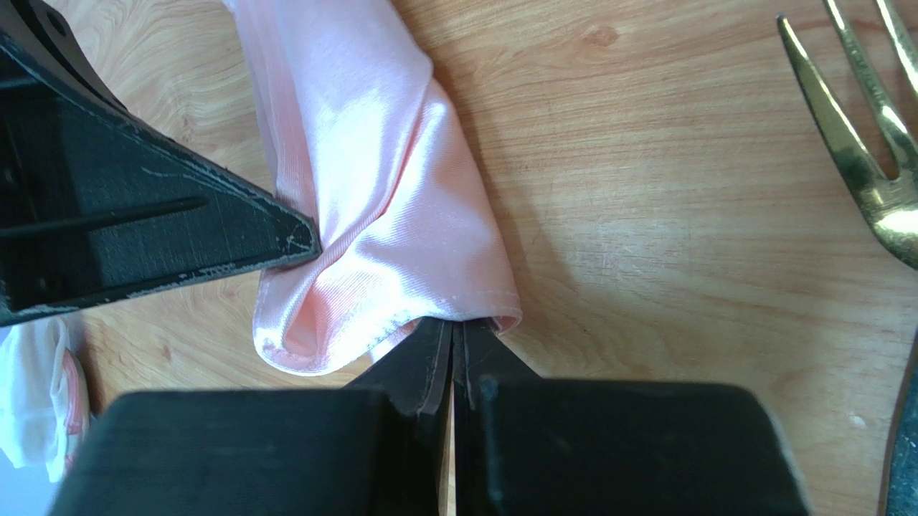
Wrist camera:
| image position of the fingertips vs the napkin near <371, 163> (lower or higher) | lower |
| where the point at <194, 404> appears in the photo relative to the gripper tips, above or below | below |
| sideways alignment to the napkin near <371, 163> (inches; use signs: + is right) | -1.0 |
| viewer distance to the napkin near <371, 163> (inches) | 5.6 |
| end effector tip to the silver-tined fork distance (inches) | 4.2 |
